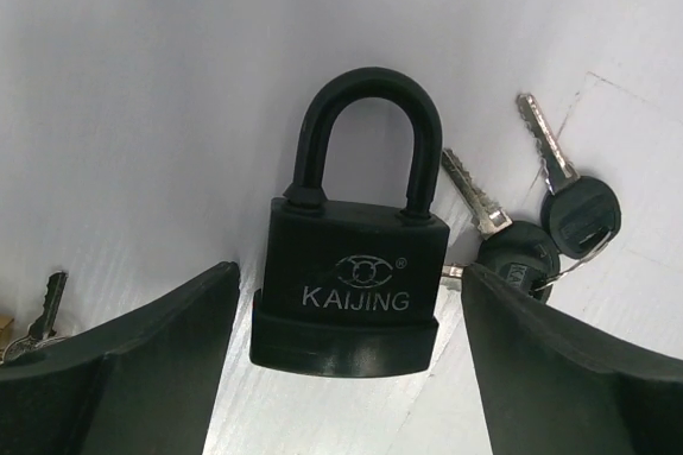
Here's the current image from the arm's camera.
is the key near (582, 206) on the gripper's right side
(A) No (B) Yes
B
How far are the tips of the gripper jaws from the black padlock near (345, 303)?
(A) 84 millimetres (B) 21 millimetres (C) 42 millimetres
B
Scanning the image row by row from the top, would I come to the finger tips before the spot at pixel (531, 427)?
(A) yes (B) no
A
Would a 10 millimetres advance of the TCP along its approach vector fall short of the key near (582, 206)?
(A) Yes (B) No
A
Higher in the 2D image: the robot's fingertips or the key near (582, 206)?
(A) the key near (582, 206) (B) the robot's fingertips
A
